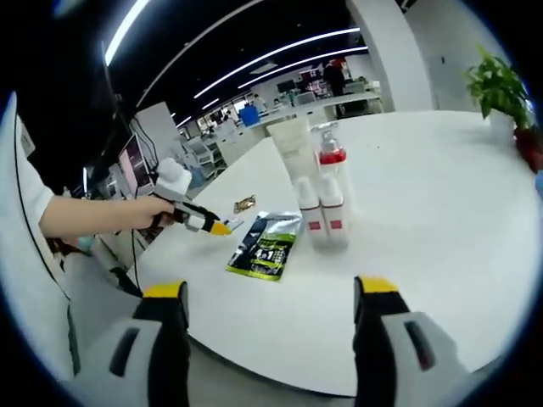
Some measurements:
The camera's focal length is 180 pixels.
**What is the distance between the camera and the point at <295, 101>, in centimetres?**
Somewhere near 326.9 cm.

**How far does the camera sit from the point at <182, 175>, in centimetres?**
The camera is 31.1 cm from the point at <182, 175>.

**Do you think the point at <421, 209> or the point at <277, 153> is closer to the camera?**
It's the point at <421, 209>.

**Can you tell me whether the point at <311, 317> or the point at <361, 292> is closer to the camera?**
The point at <361, 292> is closer to the camera.

